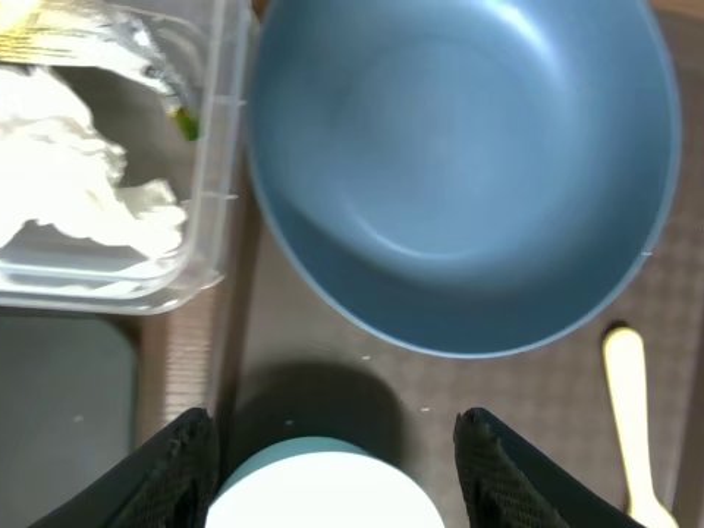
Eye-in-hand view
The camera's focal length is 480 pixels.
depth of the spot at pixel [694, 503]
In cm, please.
I'd estimate 29 cm.
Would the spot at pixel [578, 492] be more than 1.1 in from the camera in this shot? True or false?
true
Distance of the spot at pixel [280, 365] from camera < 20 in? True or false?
true
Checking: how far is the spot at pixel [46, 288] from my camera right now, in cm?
Around 13 cm.
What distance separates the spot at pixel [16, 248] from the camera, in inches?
Depth: 8 in.
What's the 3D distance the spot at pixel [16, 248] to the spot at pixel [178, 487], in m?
Roughly 0.19 m.
